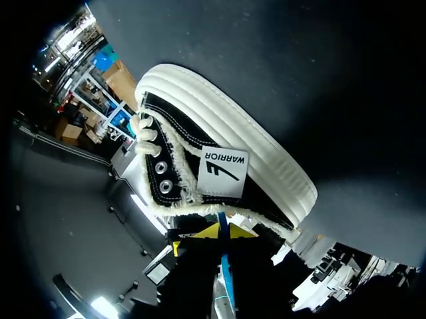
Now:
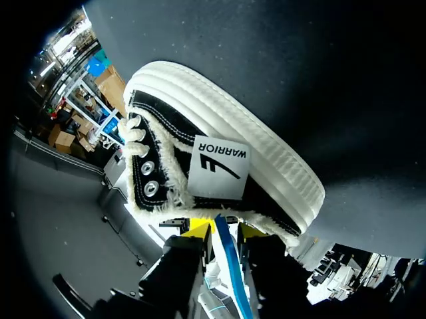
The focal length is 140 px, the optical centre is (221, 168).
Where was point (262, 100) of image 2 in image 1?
[263, 110]
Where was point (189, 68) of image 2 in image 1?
[197, 73]
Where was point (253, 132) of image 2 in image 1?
[254, 138]
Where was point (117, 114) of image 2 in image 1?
[125, 106]
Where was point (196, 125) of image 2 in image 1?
[205, 131]
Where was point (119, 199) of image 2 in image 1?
[125, 190]
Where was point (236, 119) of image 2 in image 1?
[240, 126]
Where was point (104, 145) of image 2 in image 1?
[112, 136]
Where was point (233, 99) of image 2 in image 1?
[239, 107]
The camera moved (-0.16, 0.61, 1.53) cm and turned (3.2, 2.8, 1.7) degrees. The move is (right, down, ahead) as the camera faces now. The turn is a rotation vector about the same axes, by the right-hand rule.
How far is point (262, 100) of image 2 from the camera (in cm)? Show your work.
Match in image 1: (263, 110)
Lens distortion: too large to triangulate
Depth ≈ 7.5 cm
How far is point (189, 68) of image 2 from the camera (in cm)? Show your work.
Match in image 1: (197, 73)
Lens distortion: too large to triangulate
Depth ≈ 9.0 cm
